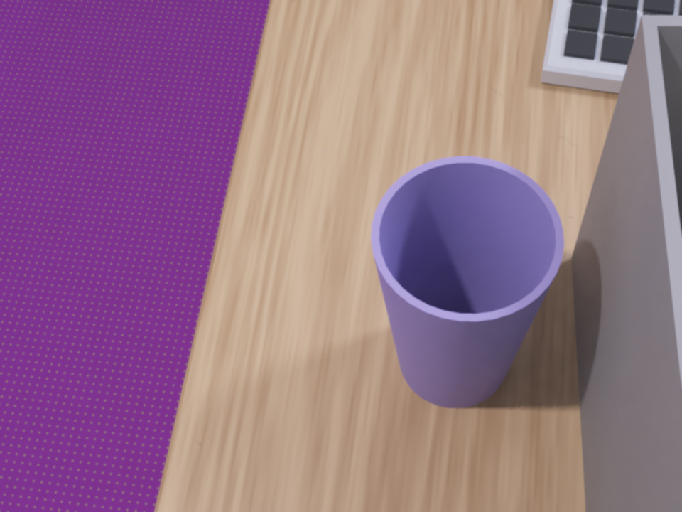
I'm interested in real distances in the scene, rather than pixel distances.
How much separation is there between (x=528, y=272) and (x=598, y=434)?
71 millimetres

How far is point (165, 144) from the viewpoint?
1.49m

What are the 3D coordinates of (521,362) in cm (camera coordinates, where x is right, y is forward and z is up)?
(8.3, 48.9, -4.9)

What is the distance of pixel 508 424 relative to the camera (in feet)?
1.55

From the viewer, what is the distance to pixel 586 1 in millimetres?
573

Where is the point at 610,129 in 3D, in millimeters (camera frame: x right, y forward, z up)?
(107, 420, 50)

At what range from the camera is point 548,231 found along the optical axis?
15.85 inches

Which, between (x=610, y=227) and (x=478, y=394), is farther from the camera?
(x=478, y=394)

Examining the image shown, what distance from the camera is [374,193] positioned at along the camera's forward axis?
21.19 inches

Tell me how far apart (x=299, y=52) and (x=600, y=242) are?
22.6cm

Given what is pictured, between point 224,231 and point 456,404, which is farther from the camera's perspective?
point 224,231

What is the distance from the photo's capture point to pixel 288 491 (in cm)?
46.3

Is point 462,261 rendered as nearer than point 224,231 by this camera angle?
Yes

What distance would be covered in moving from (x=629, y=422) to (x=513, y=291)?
0.10 meters

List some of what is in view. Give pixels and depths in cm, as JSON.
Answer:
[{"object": "cup", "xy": [463, 265], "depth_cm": 46.8}]

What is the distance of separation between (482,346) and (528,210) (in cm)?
5.7

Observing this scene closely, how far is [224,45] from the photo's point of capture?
1.58m

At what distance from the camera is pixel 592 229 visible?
0.46 m
